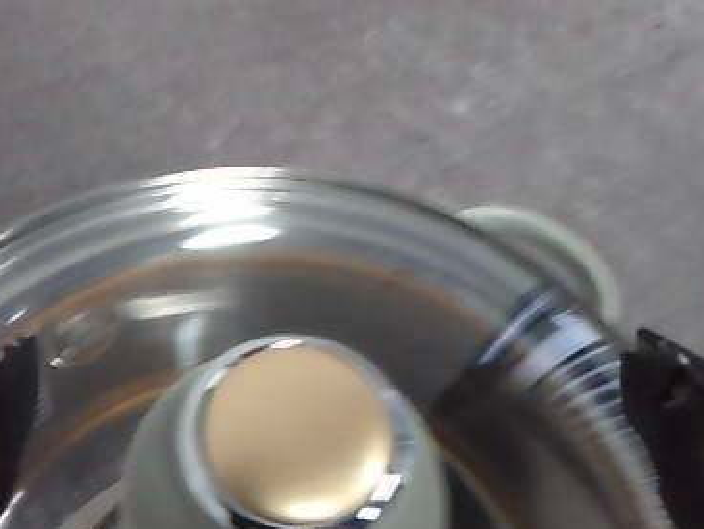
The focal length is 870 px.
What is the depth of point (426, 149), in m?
0.516
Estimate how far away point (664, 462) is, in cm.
12.0
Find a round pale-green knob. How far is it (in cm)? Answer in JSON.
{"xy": [287, 495], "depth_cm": 17.1}
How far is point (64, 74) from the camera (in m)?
0.525
